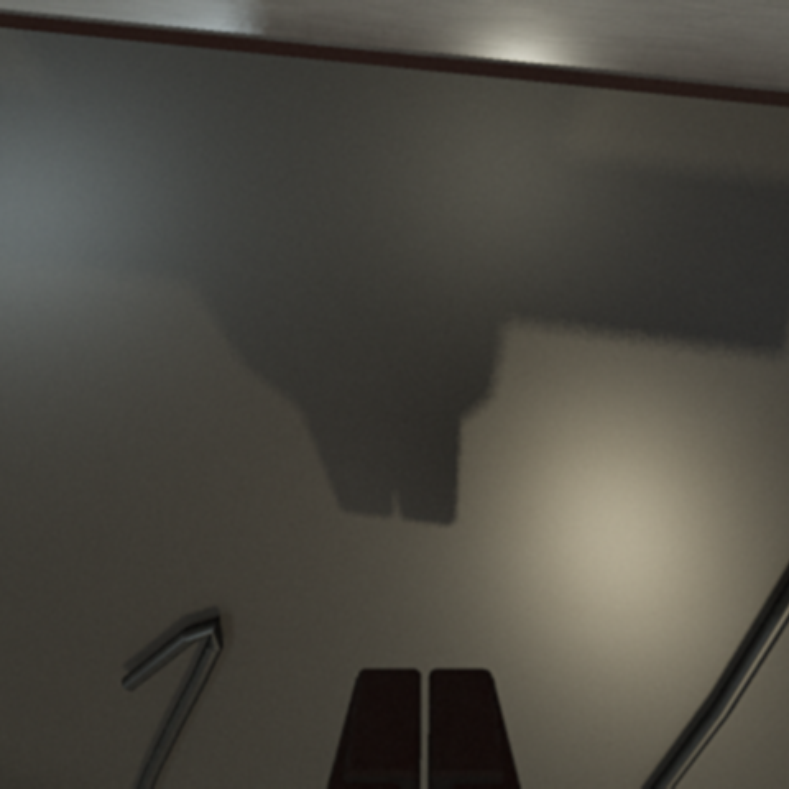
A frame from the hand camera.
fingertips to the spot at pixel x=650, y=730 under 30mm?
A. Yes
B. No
B

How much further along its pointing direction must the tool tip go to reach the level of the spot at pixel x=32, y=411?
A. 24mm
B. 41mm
B

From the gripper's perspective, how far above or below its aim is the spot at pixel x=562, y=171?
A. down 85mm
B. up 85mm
B

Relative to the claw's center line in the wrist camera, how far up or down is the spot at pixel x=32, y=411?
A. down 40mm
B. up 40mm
B

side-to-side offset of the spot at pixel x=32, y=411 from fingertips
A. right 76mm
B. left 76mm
B

